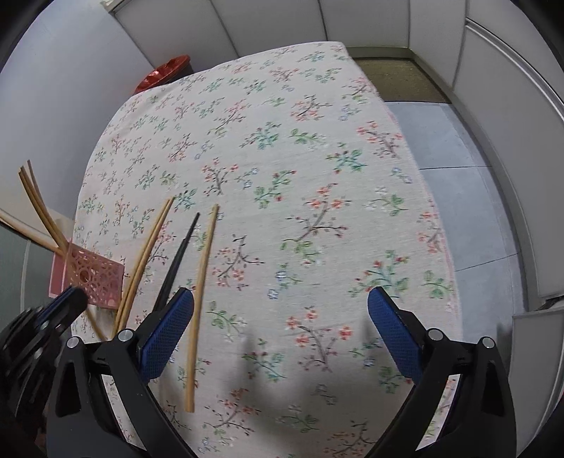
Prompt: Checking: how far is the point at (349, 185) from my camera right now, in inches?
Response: 8.0 inches.

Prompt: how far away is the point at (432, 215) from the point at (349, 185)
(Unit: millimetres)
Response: 88 millimetres.

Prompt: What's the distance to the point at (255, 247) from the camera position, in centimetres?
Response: 20.7 centimetres.

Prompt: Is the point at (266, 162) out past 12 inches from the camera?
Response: No.

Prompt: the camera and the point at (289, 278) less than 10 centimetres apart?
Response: No.

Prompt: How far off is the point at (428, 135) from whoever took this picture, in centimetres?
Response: 53.6 centimetres.

